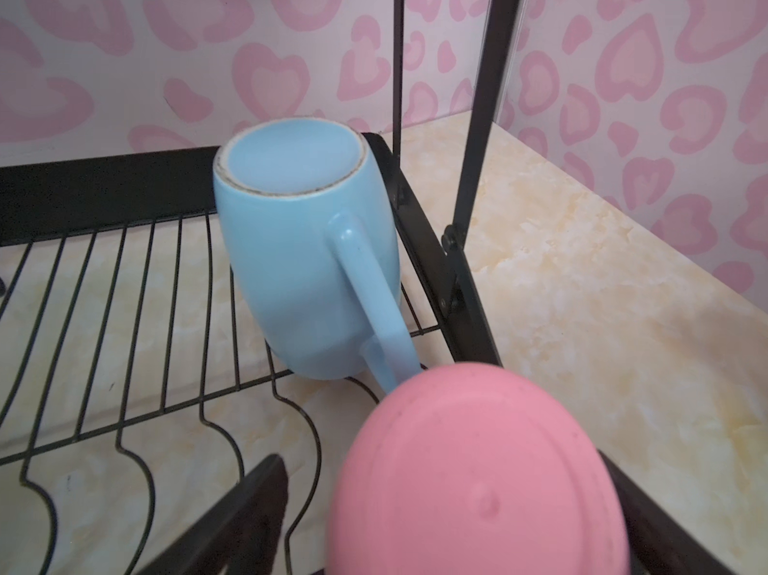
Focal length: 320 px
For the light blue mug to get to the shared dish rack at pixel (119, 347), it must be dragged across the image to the left.
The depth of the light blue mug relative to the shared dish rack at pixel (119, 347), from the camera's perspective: closer.
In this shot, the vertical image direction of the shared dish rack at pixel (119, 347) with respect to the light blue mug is down.
